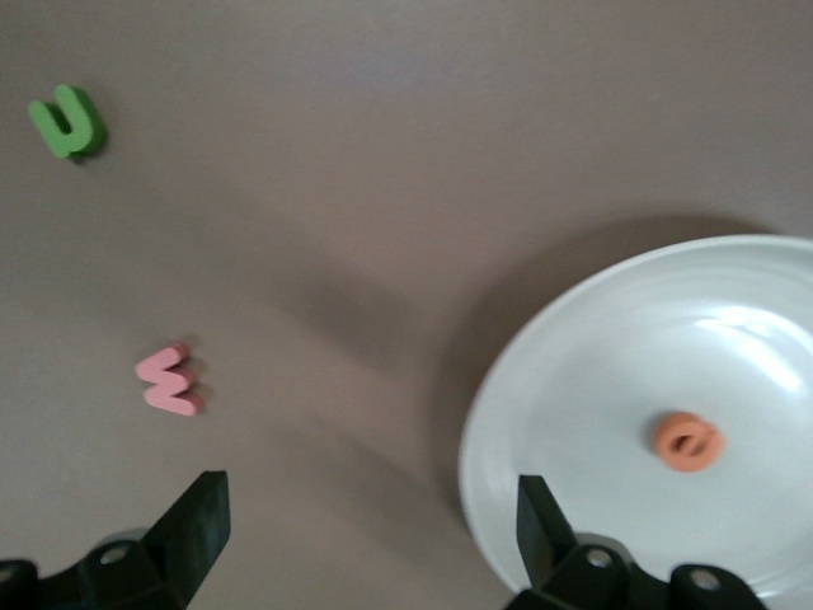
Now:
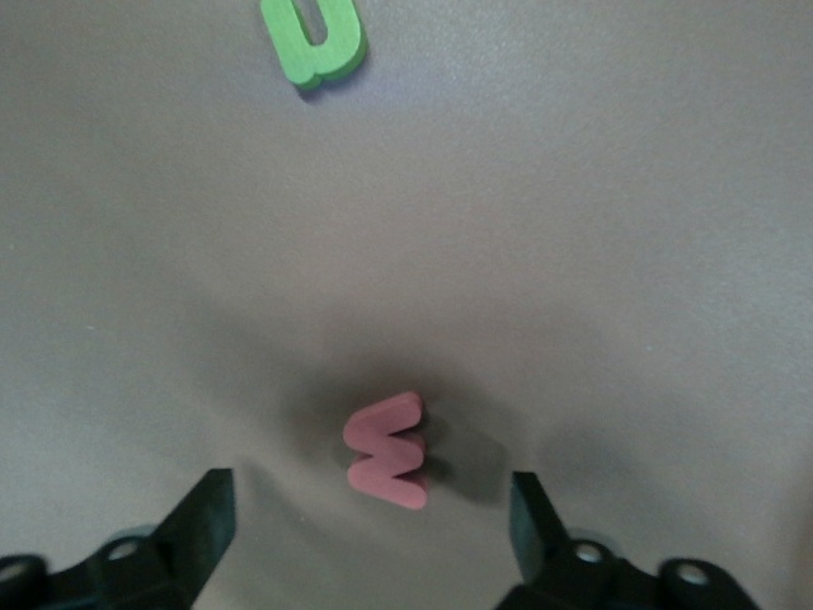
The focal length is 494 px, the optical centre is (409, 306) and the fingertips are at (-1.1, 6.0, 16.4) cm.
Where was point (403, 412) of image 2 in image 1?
[169, 356]
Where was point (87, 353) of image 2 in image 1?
out of view
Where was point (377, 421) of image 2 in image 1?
[155, 362]
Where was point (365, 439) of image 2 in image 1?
[150, 374]
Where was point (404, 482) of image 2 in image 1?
[179, 399]
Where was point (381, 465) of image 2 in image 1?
[163, 389]
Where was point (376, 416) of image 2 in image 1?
[154, 360]
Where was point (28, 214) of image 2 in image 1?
out of view
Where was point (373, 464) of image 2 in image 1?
[158, 389]
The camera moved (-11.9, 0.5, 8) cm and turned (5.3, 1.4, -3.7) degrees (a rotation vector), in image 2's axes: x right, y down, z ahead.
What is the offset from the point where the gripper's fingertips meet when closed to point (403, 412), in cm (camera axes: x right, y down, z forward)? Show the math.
Match in image 1: (169, 356)
Lens distortion: small
Corrected for the turn = (169, 356) rotated by (-5.3, -1.4, 3.7) degrees = (146, 387)
Parallax in x = 146 - 403 = -257 px
Pixels from centre = 146 - 409 = -263 px
Depth = (focal length * move right - pixels from centre * move ahead) / parallax = (494 * (-11.9) - (-263) * 8) / (-257) = (-5878.6 - (-2104)) / (-257) = -3774.6 / (-257) = 14.7 cm
Right of the camera = (x - centre x) * depth / focal length = (403 - 409) * 14.7 / 494 = -0.2 cm
Down from the camera = (y - centre y) * depth / focal length = (412 - 306) * 14.7 / 494 = 3.2 cm
Offset = (right, down, depth) - fingertips = (-0.2, 3.2, 14.7) - (-1.1, 6.0, 16.4) = (0.9, -2.8, -1.7) cm
If I closed now, would that point be between the fingertips? no
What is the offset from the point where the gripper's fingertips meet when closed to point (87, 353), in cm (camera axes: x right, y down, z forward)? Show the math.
Match in image 1: out of view, so can't triangulate
Depth by eye ≈ 16.0 cm
Right of the camera ≈ -10.6 cm
Down from the camera ≈ 1.5 cm
Offset = (right, down, depth) - fingertips = (-10.6, 1.5, 16.0) - (-1.1, 6.0, 16.4) = (-9.5, -4.5, -0.4) cm
If I closed now, would that point be between the fingertips? no
